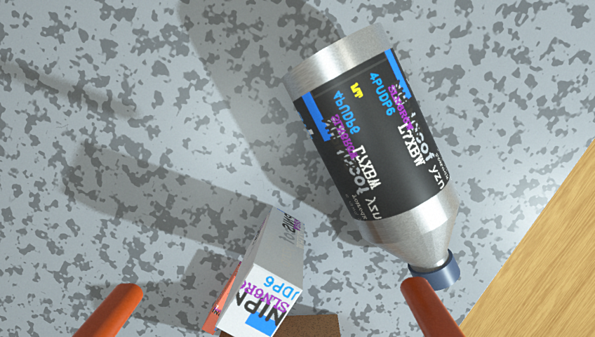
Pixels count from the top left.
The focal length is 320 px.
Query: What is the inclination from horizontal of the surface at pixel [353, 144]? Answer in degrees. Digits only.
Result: 24
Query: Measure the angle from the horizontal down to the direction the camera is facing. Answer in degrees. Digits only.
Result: 79
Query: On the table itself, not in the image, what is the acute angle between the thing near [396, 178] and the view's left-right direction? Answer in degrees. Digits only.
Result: 62
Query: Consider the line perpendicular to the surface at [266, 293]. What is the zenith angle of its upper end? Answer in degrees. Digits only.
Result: 0
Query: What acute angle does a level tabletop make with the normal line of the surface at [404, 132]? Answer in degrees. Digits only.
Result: 67
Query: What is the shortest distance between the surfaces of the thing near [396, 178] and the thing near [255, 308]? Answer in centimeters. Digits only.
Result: 3.6
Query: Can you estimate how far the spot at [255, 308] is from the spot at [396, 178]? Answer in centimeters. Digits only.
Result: 9.9
